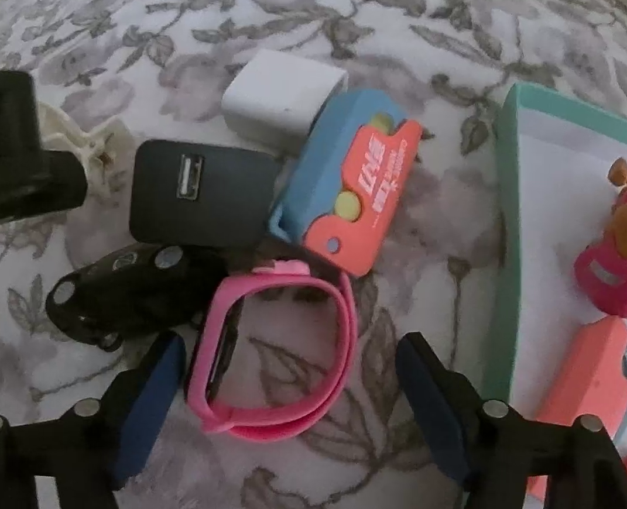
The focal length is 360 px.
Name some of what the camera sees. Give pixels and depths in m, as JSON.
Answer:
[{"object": "flowered cloth", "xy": [340, 3], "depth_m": 0.196}, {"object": "teal tray", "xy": [511, 235], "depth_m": 0.113}, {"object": "black toy car", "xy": [123, 296], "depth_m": 0.112}, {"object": "blue-and-coral case", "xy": [346, 185], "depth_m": 0.120}, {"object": "pink watch", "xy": [276, 354], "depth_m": 0.128}, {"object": "black charger", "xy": [196, 193], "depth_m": 0.101}]

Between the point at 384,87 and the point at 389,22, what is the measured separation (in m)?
0.062

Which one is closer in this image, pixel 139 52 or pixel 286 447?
pixel 286 447

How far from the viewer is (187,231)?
0.103 meters

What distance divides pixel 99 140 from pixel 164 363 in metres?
0.103

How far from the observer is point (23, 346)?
132 millimetres

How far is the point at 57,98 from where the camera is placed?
0.193 m

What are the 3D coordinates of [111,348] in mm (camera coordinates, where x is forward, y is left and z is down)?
(128, 83, 40)

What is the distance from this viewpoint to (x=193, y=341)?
5.15 inches

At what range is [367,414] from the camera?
0.118m

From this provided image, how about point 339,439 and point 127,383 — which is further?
point 339,439

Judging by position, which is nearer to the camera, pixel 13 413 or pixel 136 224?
pixel 136 224

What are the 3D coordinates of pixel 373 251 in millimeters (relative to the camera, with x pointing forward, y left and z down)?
(123, -21, -1)

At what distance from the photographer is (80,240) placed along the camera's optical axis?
150mm

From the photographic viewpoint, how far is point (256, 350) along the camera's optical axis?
0.422ft

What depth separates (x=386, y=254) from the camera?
0.138 metres

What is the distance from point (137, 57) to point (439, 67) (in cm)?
19.3

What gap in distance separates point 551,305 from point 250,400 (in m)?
0.123
